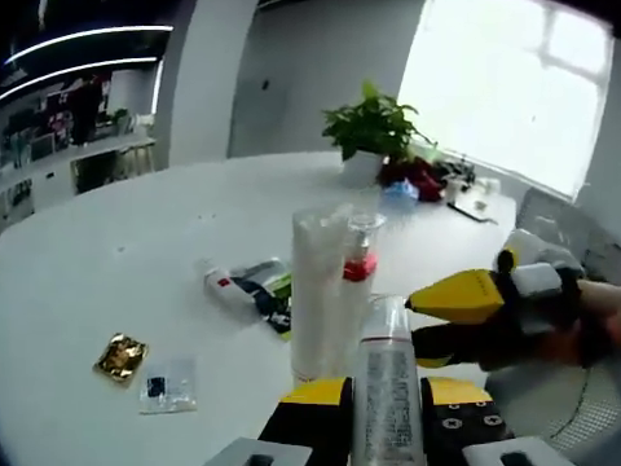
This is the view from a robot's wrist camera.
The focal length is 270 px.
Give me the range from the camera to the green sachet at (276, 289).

Around 15.1 inches.

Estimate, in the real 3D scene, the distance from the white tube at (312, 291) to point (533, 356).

Estimated: 6.4 inches.

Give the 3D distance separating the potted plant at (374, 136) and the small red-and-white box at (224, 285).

The distance is about 28.1 inches.

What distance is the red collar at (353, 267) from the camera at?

8.5 inches or so.

